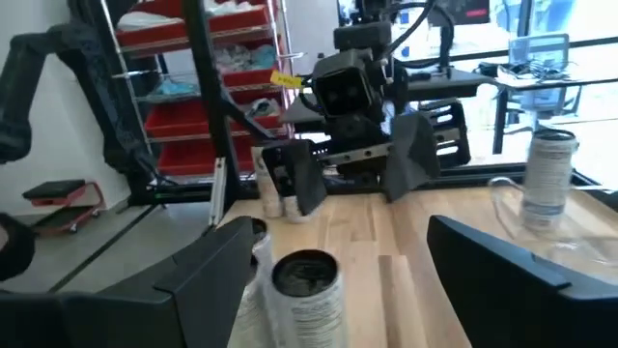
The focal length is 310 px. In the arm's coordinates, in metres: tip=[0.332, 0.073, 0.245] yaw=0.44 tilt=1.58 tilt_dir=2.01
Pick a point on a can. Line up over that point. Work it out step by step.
Can: at (308, 288)
Where the gripper would land: below the image
Offset right in the image ~ -0.026 m
Offset up in the image ~ 0.088 m
Image right, in the arm's axes = (cos(yaw), sin(yaw)) = (cos(0.44), sin(0.44)) = (0.905, 0.426)
Image up, in the arm's axes = (-sin(yaw), cos(yaw)) = (-0.426, 0.905)
Move = offset right * image right + offset up * image up = -0.026 * (0.905, 0.426) + 0.088 * (-0.426, 0.905) = (-0.061, 0.069) m
Target = tip + move = (0.332, 0.073) + (-0.061, 0.069) = (0.271, 0.142) m
Length of the move = sqrt((-0.061)**2 + 0.069**2) = 0.092 m
Lined up before moving (within 0.02 m)? 0.092 >= 0.02, so no
